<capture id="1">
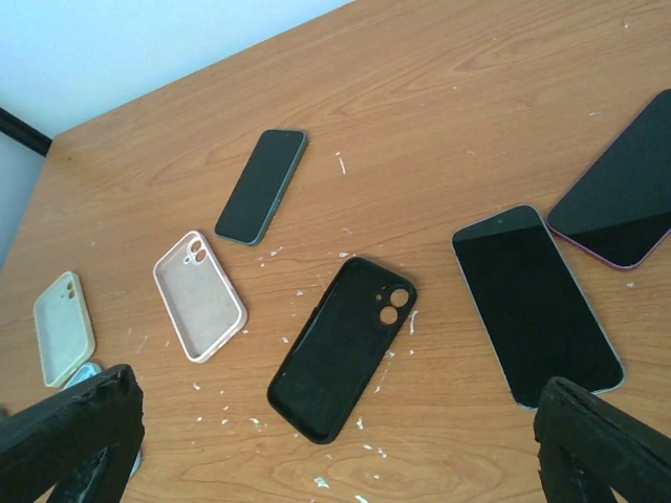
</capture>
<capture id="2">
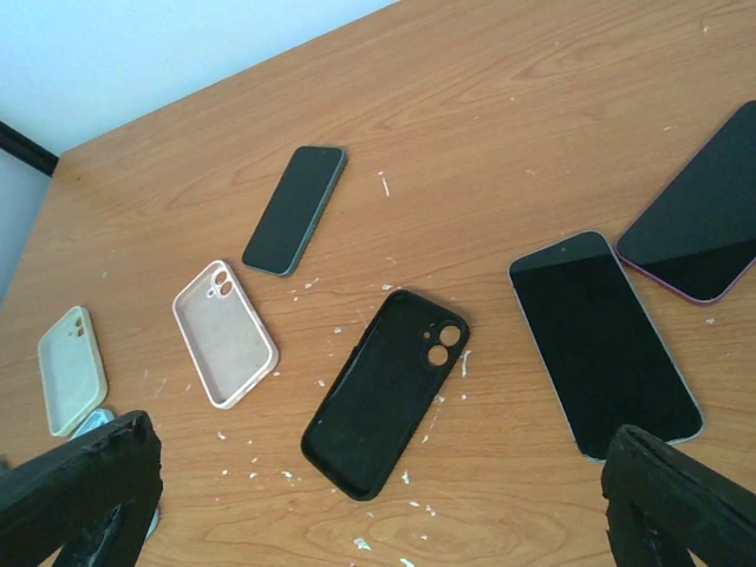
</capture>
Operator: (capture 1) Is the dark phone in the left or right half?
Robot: Right.
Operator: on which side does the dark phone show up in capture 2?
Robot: Right.
